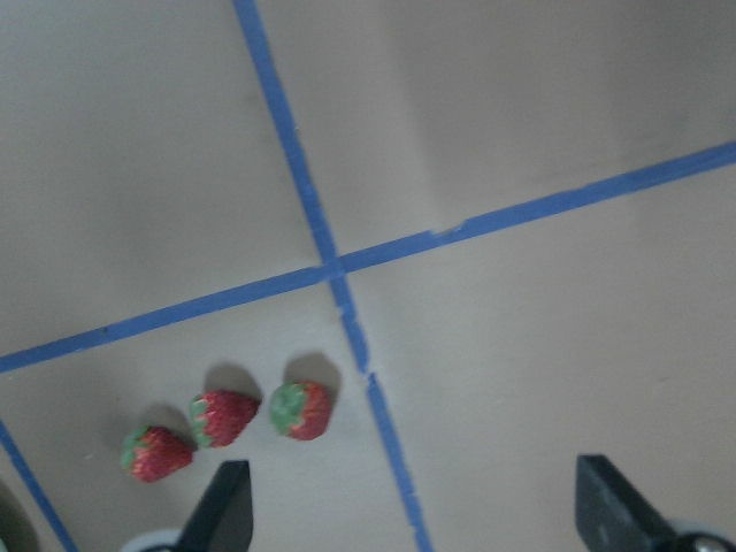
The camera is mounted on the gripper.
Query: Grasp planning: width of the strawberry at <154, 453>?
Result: ~34 millimeters
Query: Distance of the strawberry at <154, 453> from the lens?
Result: ~300 millimeters
